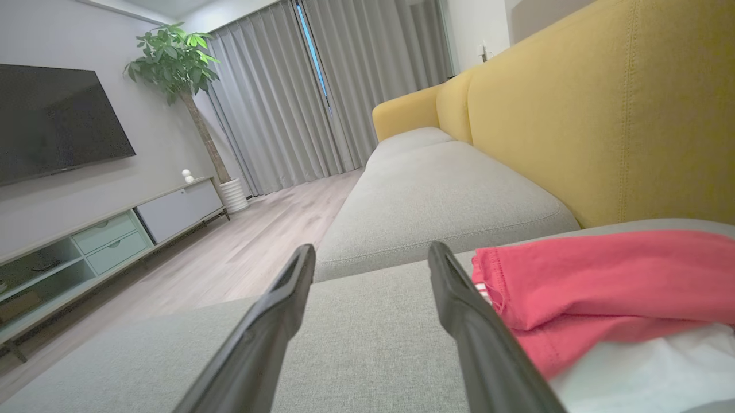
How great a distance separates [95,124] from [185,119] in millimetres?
1129

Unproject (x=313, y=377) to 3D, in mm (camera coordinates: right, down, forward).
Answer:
(-50, 134, 254)

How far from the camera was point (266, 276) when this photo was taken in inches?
55.94

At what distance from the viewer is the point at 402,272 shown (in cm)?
40.4

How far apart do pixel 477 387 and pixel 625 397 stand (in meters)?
0.155

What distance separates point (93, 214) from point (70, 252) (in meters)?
0.514

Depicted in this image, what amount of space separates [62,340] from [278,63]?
3.268 m

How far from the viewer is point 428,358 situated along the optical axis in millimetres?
240

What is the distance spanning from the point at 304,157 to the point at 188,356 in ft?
11.909

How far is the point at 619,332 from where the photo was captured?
0.161 metres

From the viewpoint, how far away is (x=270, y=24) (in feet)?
10.496

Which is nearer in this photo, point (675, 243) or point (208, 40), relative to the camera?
point (675, 243)

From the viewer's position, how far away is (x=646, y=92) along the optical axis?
382 mm

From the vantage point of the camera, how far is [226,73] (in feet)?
11.282

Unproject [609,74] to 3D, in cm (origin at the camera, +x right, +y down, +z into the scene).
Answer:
(36.7, -23.5, 41.3)

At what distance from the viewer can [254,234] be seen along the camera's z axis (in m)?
2.201

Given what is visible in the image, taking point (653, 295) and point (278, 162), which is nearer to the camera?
point (653, 295)

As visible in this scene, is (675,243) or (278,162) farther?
(278,162)

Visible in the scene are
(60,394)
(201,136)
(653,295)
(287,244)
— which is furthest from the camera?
(201,136)

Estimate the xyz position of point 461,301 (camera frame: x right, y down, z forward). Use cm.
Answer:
(2.7, 2.1, 8.1)

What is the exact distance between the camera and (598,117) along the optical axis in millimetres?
447

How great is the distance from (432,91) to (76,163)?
9.087 feet

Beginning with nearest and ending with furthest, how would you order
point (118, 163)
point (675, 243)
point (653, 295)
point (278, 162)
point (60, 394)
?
point (653, 295) → point (675, 243) → point (60, 394) → point (118, 163) → point (278, 162)
